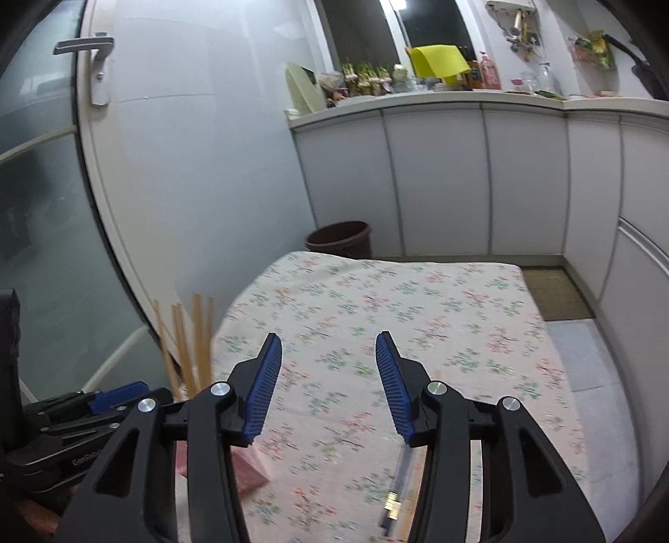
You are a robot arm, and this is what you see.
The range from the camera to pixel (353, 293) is 54.2 centimetres.
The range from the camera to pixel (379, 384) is 33.9 centimetres.
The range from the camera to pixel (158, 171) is 47.0 centimetres.
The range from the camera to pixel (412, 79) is 116.5 centimetres.
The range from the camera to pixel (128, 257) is 32.1 centimetres.
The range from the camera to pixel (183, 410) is 6.6 centimetres.
